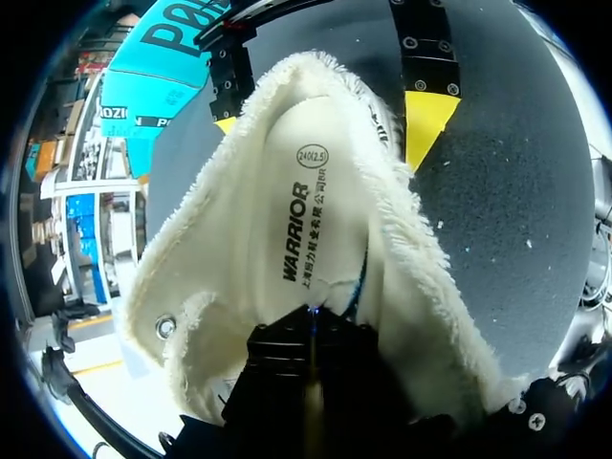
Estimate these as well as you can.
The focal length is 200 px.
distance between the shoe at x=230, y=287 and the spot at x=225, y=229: 3 cm.
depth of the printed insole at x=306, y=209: 10 cm.
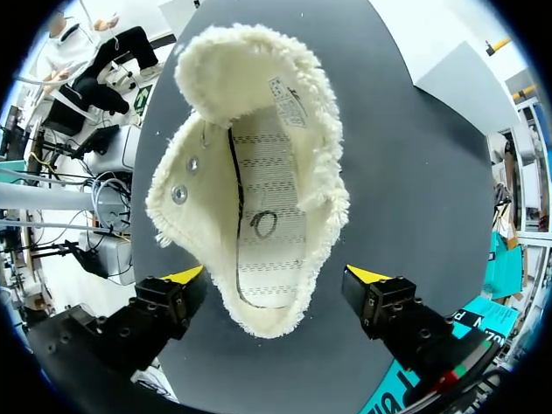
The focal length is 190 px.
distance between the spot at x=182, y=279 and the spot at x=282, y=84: 11 cm.
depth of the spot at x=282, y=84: 6 cm.
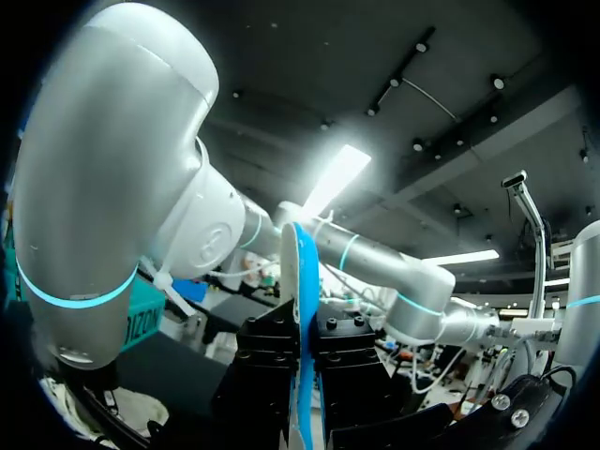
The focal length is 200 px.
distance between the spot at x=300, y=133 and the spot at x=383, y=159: 131 cm.
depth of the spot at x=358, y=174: 316 cm.
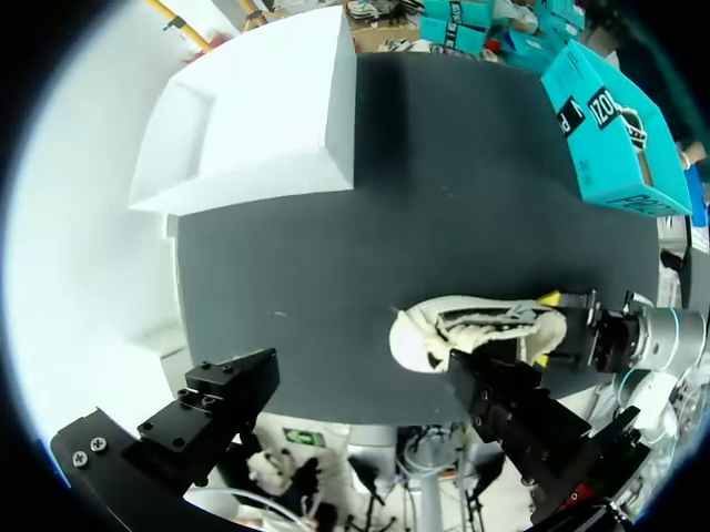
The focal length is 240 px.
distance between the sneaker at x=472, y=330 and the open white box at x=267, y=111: 48 cm.
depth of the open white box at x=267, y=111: 33 cm.
